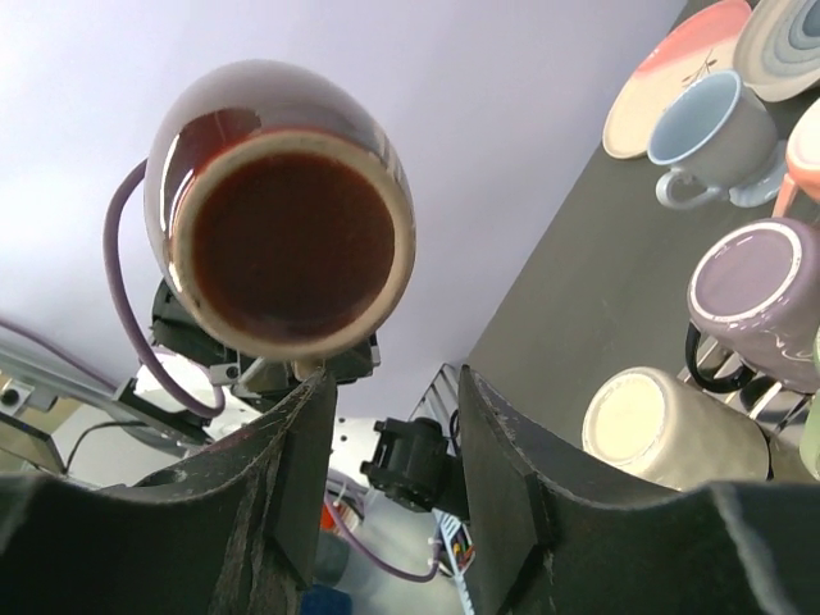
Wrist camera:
Q: How far am I from the handle at (675, 176), measured at the fingertips?
A: ~376 mm
Q: Check: the mug at (715, 135) lies to the left of the end effector? Reply YES or NO.
A: NO
Q: At what distance from the camera does the mug at (715, 135) appear?
A: ~382 mm
